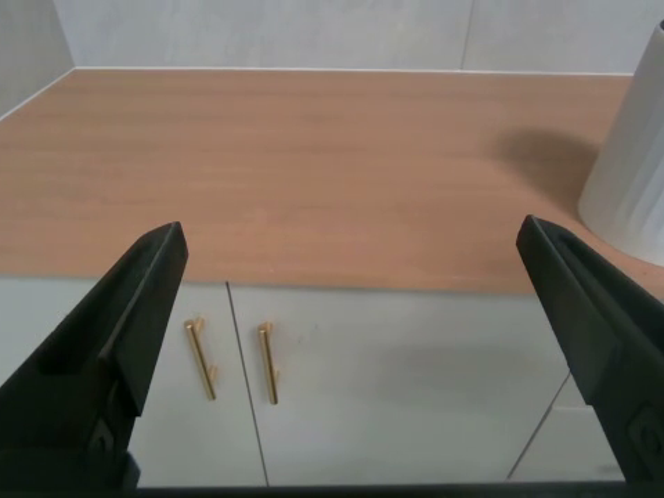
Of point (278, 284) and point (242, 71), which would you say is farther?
point (242, 71)

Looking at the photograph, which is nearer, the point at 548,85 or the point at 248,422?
the point at 248,422

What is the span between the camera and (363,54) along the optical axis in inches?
35.41

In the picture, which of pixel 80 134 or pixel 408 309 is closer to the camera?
pixel 408 309

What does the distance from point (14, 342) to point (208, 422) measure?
286 mm

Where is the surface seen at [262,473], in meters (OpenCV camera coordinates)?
(-0.129, 0.412, 0.814)

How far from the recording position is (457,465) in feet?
2.48

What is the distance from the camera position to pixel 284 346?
535 millimetres

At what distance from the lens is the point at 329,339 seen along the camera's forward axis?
0.52 metres

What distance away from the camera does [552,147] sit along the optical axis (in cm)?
65.7

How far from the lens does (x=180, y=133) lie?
676 millimetres

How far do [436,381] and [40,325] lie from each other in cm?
48.6

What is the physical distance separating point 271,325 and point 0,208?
1.134 ft

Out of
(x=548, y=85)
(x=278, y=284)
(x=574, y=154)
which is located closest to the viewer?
(x=278, y=284)

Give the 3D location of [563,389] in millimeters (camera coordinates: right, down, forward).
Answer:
(299, 182, 585)

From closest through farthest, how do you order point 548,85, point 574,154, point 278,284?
1. point 278,284
2. point 574,154
3. point 548,85

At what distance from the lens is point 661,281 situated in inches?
17.47

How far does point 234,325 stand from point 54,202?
0.26 m

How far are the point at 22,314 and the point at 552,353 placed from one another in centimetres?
61.9

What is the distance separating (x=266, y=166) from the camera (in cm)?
59.7

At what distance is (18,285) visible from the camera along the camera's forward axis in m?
0.47

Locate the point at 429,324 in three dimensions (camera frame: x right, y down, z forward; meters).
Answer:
(0.106, 0.083, 0.498)

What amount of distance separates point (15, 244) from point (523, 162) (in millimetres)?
625
